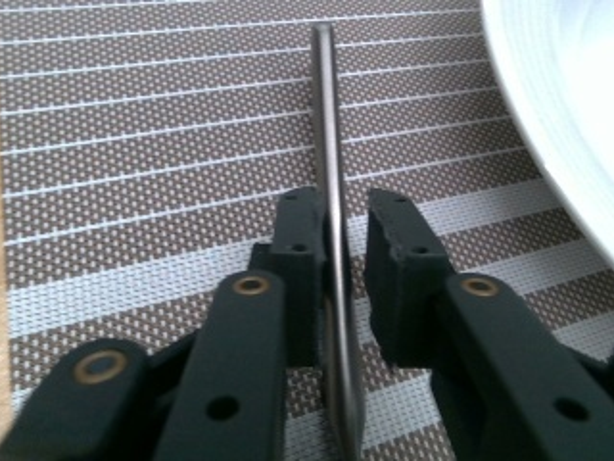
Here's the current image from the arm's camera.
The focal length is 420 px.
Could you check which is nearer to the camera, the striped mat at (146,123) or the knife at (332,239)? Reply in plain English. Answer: The closer one is the knife.
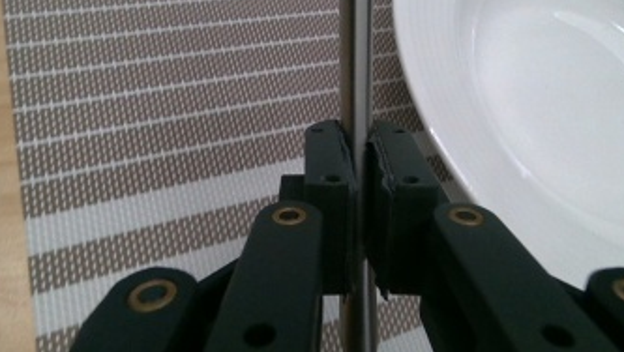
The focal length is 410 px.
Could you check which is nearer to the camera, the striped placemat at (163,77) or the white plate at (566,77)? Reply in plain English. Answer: The closer one is the striped placemat.
